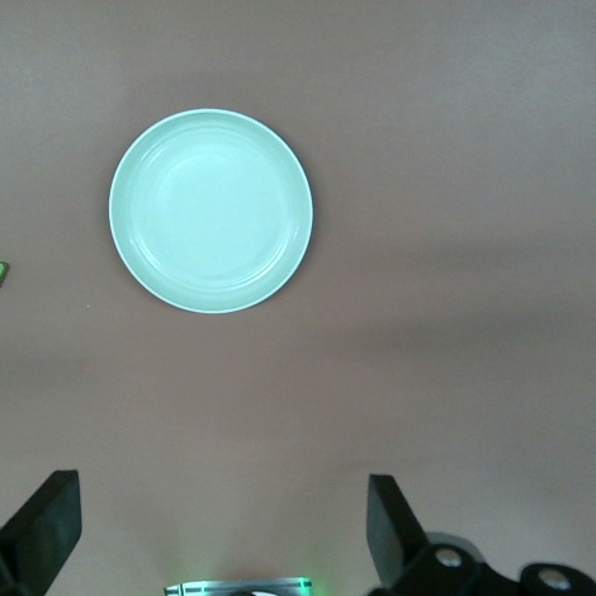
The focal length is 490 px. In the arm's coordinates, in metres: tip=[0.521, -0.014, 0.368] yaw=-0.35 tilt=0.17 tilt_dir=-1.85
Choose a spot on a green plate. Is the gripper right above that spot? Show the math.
Green plate: at (211, 211)
Where the gripper would land: (242, 265)
Gap right in the picture ≈ -0.029 m
Gap up in the picture ≈ 0.057 m
Picture right, in the arm's axes = (cos(yaw), sin(yaw)) = (cos(-0.35), sin(-0.35)) = (0.939, -0.343)
Picture up, in the arm's axes = (-sin(yaw), cos(yaw)) = (0.343, 0.939)
Move = gap right * picture right + gap up * picture up = -0.029 * (0.939, -0.343) + 0.057 * (0.343, 0.939) = (-0.008, 0.063) m
New position = tip + move = (0.521, -0.014) + (-0.008, 0.063) = (0.513, 0.049) m
Distance to move = sqrt((-0.008)^2 + 0.063^2) = 0.064 m
Lined up (within 0.02 m)? 0.064 >= 0.02, so no
